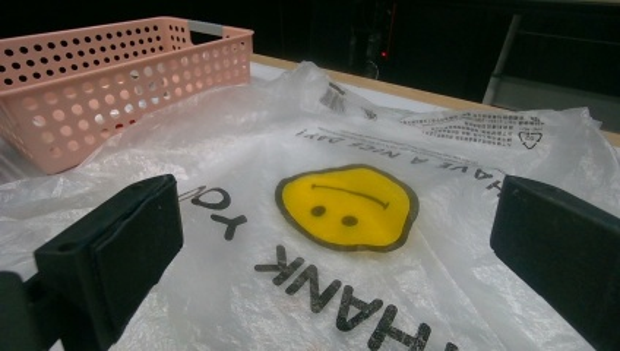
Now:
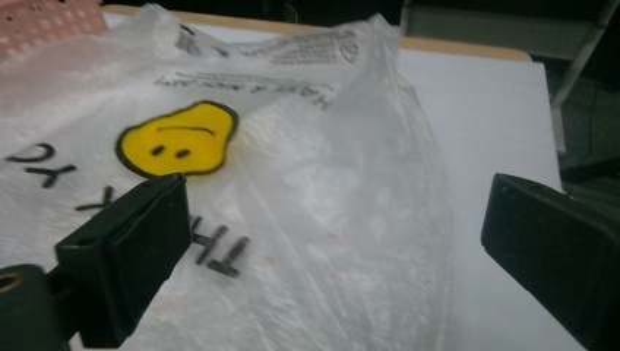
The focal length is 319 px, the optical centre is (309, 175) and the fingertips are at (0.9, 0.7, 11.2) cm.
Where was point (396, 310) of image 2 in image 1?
out of view
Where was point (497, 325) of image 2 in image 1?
out of view
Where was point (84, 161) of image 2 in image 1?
[251, 212]
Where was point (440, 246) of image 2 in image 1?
out of view
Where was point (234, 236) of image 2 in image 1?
[439, 339]
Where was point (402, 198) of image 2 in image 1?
out of view
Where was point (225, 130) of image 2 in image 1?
[399, 204]
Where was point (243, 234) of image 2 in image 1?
[448, 339]
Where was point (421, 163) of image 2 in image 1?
out of view
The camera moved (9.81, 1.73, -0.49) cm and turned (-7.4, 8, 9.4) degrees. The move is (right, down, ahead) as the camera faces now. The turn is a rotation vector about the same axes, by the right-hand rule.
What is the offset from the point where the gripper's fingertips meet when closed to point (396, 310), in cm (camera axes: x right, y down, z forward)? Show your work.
Same point in image 1: out of view, so can't triangulate
Depth ≈ 15.2 cm
Right of the camera = (x - centre x) * depth / focal length = (396 - 309) * 15.2 / 319 = 4.1 cm
Down from the camera = (y - centre y) * depth / focal length = (310 - 175) * 15.2 / 319 = 6.4 cm
Offset = (right, down, depth) - fingertips = (4.1, 6.4, 15.2) - (0.9, 0.7, 11.2) = (3.2, 5.7, 4.0) cm
Between the fingers? no
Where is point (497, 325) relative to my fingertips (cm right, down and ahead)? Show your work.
Same point in image 1: out of view, so can't triangulate
Depth ≈ 14.9 cm
Right of the camera ≈ 8.9 cm
Down from the camera ≈ 7.1 cm
Offset = (right, down, depth) - fingertips = (8.9, 7.1, 14.9) - (0.9, 0.7, 11.2) = (8.0, 6.4, 3.7) cm
Between the fingers? no
